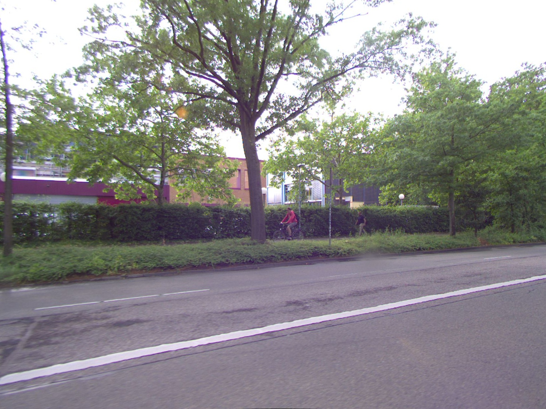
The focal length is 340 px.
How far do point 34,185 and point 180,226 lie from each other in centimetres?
1713

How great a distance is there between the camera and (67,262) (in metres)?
8.60

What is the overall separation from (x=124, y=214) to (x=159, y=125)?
5.08 m

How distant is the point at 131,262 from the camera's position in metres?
9.35

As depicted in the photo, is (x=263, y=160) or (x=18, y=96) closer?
(x=18, y=96)

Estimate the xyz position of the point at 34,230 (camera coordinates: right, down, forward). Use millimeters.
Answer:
(-10952, 1156, 15774)

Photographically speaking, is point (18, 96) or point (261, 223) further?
point (261, 223)

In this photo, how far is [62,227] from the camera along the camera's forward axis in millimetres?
16746

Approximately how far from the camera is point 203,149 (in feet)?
73.1

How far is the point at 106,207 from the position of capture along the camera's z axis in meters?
17.4

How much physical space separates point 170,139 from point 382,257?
41.9 ft

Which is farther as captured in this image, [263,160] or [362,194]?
[362,194]

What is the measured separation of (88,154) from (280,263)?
985 centimetres

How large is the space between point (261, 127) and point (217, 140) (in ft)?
25.5

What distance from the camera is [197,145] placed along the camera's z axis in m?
22.3

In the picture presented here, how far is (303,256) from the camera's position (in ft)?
38.5

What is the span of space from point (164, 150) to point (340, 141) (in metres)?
11.6

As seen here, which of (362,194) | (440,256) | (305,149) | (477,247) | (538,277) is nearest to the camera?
(538,277)

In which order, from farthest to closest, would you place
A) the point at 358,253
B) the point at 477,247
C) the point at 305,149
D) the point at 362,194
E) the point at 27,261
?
the point at 362,194
the point at 305,149
the point at 477,247
the point at 358,253
the point at 27,261

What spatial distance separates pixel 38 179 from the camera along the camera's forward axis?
27946 mm

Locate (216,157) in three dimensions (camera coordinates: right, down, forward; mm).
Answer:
(-3236, -2596, 19324)

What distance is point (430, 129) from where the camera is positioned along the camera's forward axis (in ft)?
54.9

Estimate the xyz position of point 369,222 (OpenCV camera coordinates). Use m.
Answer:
(7.34, 1.29, 25.40)
